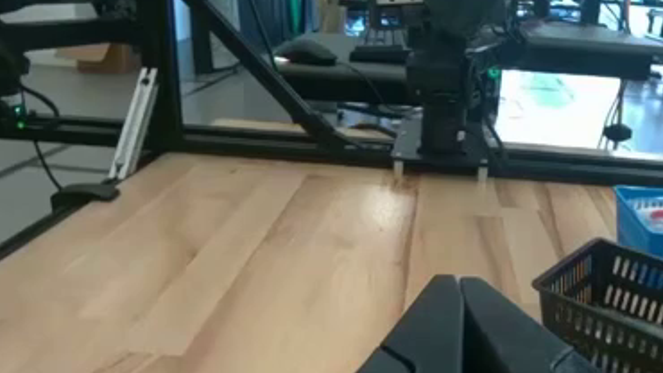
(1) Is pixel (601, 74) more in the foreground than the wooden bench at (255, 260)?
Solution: No.
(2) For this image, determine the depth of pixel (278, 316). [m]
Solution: 0.430 meters.
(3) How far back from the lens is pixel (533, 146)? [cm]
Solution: The depth is 82.9 centimeters.
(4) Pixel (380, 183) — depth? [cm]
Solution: I'd estimate 69.5 centimeters.
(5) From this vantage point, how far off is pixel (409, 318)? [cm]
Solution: I'd estimate 8.5 centimeters.
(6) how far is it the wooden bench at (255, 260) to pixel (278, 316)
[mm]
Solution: Straight line: 90 millimeters.
